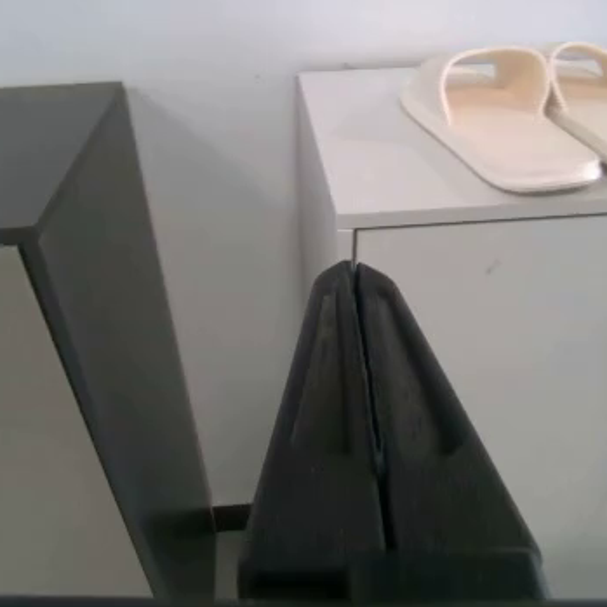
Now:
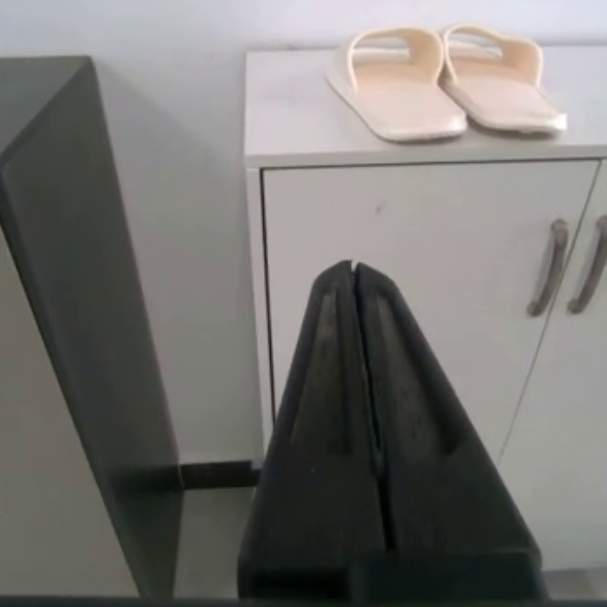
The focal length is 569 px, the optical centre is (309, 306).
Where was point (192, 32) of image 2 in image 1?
[239, 50]
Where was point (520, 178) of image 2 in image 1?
out of view
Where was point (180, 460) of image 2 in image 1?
[212, 501]
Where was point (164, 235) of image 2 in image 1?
[204, 273]
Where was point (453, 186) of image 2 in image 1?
[577, 241]
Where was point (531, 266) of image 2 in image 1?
out of view
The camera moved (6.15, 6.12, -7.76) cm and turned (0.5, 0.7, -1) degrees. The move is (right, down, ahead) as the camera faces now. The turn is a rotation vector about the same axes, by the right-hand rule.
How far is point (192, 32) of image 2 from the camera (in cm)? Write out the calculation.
In image 1: (239, 50)
Lens distortion: small
Corrected for the turn = (239, 50) rotated by (-0.5, -0.7, 1) degrees = (237, 54)
Disparity in x = 237 - 192 = 45 px
Pixels from centre = 237 - 309 = -72 px
Depth = (focal length · move right - pixels from centre · move ahead) / disparity = (569 · 6.15 - (-72) · (-7.76)) / 45 = (3499.35 - 558.72) / 45 = 2940.63 / 45 = 65.3 cm
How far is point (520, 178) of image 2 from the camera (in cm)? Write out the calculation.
In image 1: out of view, so can't triangulate
Depth by eye ≈ 46.7 cm
